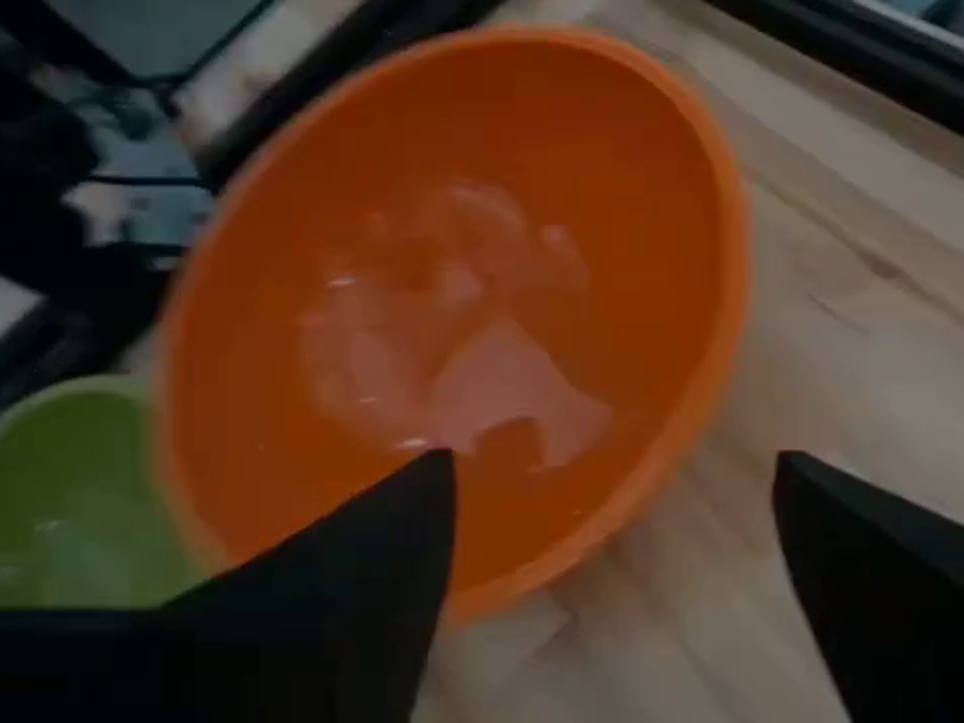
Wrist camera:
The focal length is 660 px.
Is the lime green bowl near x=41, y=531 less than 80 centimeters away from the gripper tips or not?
Yes.
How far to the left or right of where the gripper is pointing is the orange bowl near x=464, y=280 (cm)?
5.1 centimeters left.
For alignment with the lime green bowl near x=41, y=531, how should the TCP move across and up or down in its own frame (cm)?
28.3 centimeters left and 14.7 centimeters down.
